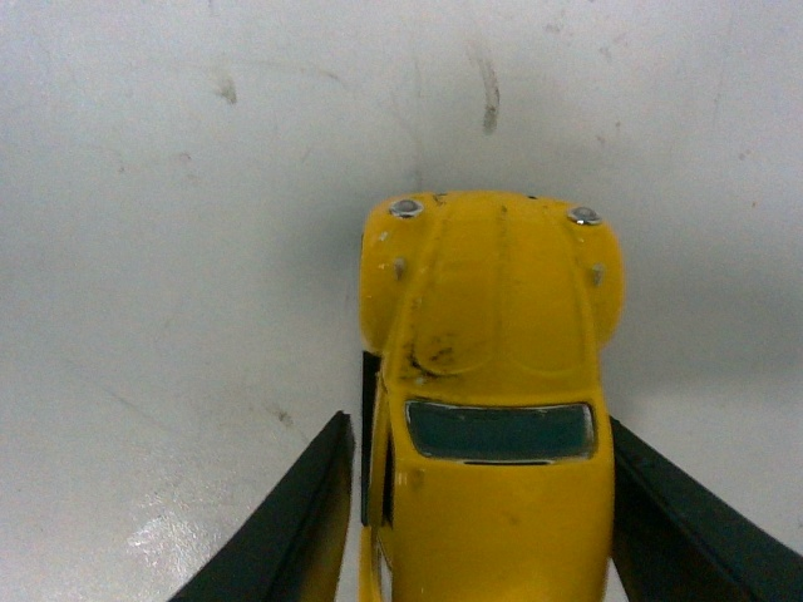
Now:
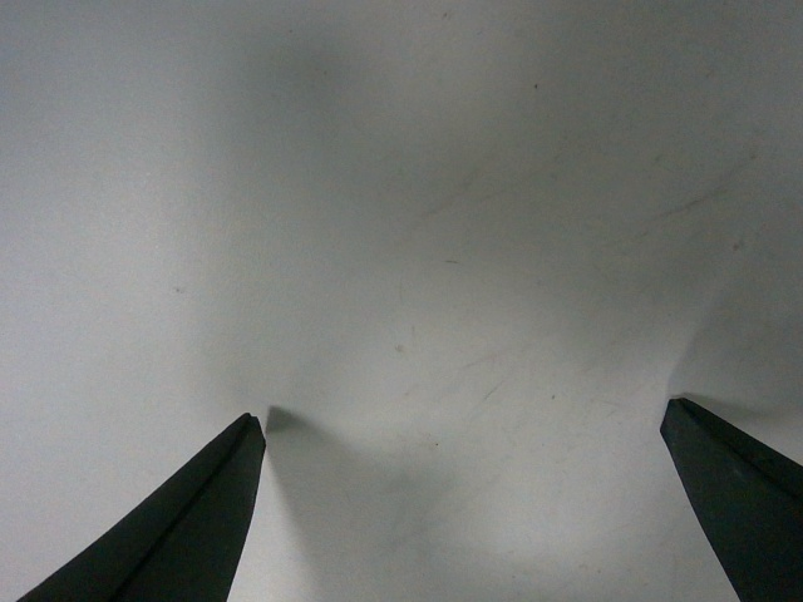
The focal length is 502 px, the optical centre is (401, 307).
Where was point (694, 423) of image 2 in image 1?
on the gripper
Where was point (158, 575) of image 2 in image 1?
on the gripper
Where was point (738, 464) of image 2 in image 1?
on the gripper
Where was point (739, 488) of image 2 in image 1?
on the gripper
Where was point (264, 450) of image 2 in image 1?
on the gripper
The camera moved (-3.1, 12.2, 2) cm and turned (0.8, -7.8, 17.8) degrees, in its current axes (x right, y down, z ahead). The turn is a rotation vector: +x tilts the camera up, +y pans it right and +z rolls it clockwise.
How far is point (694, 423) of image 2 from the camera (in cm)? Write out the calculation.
In image 1: it moves with the camera, so can't triangulate
Estimated depth ≈ 8.6 cm
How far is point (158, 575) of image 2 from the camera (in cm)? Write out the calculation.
In image 1: it moves with the camera, so can't triangulate
Estimated depth ≈ 7.0 cm
